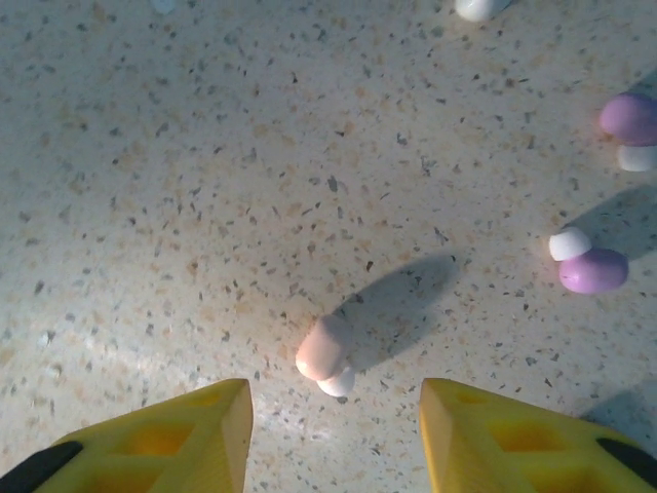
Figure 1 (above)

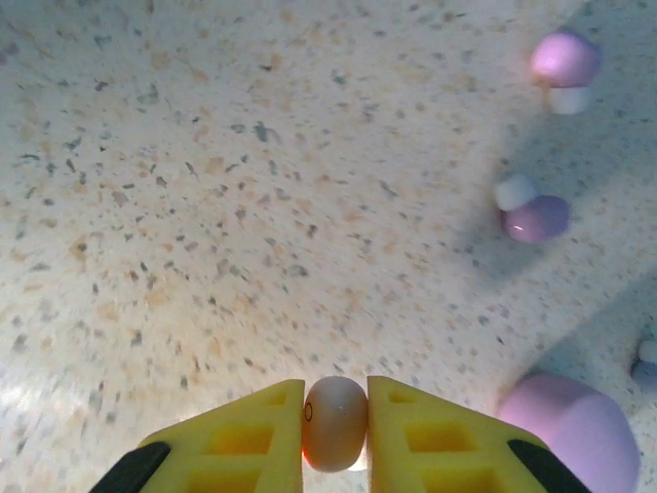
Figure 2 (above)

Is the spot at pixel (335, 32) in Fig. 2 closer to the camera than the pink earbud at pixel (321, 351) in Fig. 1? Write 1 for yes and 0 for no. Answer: 1
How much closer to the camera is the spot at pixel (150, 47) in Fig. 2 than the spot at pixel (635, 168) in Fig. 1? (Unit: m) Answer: 0.041
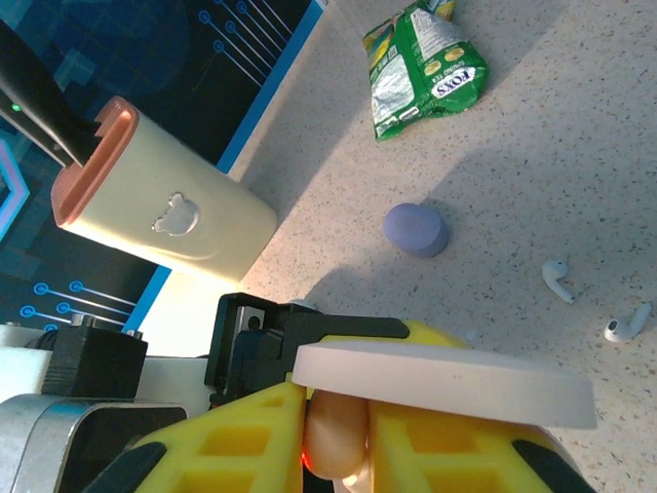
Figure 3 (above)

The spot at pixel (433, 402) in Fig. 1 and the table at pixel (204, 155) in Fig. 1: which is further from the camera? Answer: table at pixel (204, 155) in Fig. 1
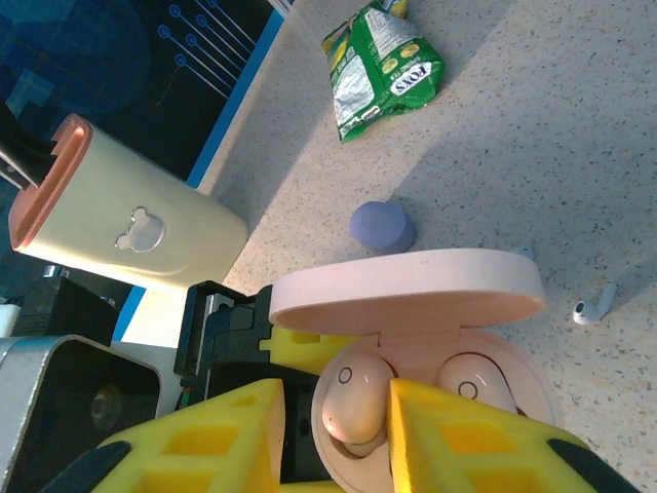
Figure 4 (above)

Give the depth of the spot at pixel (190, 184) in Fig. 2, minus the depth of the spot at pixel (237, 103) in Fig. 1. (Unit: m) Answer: -0.023
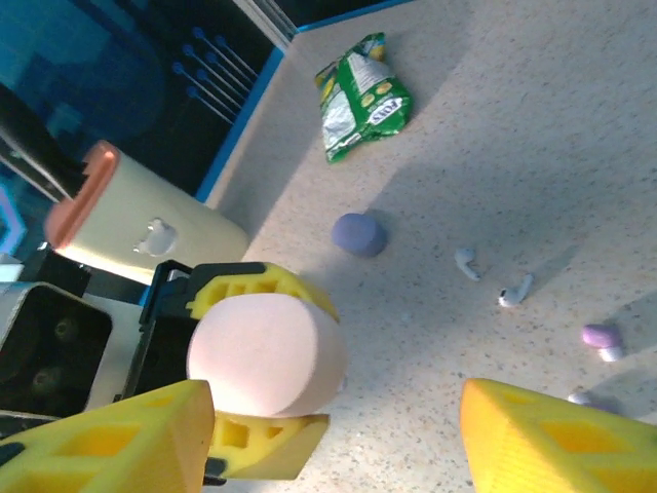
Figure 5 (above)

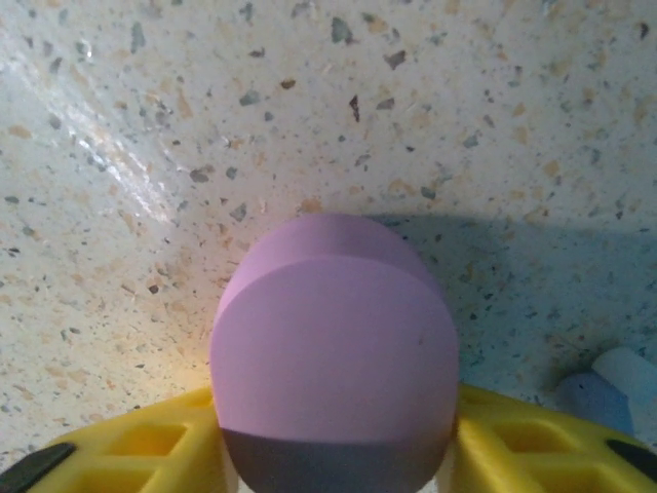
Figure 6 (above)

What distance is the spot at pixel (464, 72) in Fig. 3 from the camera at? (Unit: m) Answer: 0.385
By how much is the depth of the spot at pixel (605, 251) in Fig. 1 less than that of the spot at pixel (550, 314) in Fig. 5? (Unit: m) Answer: 0.161
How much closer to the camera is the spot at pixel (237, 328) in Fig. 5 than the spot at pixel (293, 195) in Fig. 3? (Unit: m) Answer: 0.368
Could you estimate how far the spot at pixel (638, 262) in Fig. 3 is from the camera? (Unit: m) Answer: 0.261
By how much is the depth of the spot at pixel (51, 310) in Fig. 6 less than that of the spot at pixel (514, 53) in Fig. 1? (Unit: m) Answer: 0.045
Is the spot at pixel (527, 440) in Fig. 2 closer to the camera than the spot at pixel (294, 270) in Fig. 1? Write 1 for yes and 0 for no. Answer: 1
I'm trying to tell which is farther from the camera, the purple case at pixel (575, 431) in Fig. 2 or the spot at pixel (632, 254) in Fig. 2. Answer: spot at pixel (632, 254) in Fig. 2
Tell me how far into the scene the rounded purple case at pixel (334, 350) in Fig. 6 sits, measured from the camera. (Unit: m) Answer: 0.060
